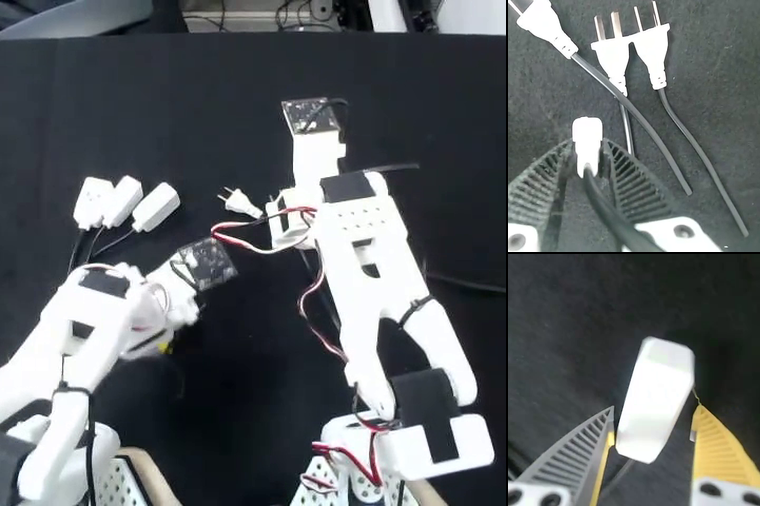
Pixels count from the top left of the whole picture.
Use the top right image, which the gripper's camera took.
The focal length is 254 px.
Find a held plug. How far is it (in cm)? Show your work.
Position in the image: (587, 134)
Endpoints: (575, 147), (600, 146)
Span in pixels = √((600 − 575)² + (147 − 146)²) = 25 px
True span ≈ 1.3 cm
Depth = focal length × true span / span in pixels = 254 × 1.3 / 25 = 13.2 cm
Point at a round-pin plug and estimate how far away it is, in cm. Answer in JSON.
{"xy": [540, 20], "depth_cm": 15.7}
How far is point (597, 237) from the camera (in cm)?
19.4
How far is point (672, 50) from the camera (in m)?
0.17
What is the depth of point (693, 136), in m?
0.18
